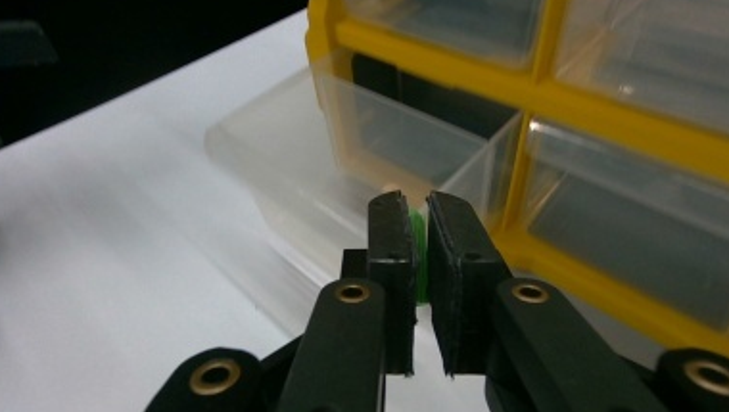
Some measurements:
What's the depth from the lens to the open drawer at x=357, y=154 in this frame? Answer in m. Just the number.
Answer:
0.261
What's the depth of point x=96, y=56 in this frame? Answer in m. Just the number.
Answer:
0.766
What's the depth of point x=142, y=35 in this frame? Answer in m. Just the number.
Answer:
0.810
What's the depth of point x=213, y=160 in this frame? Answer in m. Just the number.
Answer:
0.206
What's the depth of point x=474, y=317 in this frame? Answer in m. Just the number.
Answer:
0.079
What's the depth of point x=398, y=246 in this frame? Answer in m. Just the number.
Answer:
0.082
